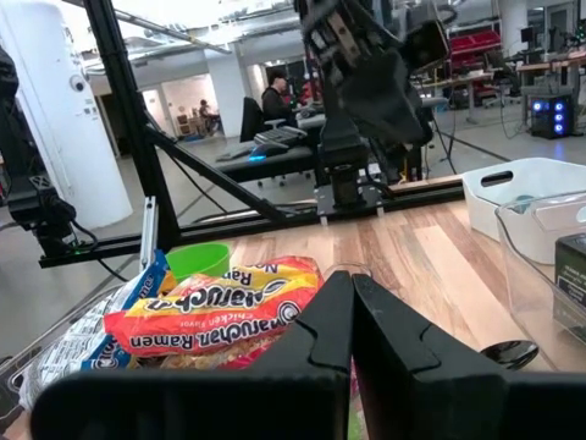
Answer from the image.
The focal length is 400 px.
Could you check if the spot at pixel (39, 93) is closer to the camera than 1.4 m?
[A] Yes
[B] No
[B] No

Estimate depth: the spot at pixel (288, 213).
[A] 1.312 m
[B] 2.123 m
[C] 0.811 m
[C] 0.811 m

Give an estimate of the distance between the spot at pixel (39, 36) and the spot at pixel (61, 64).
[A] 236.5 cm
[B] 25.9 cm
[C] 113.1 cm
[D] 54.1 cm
[B] 25.9 cm

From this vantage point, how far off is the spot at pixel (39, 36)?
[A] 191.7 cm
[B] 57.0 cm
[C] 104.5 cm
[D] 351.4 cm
[D] 351.4 cm

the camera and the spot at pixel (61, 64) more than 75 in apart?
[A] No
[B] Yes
[B] Yes

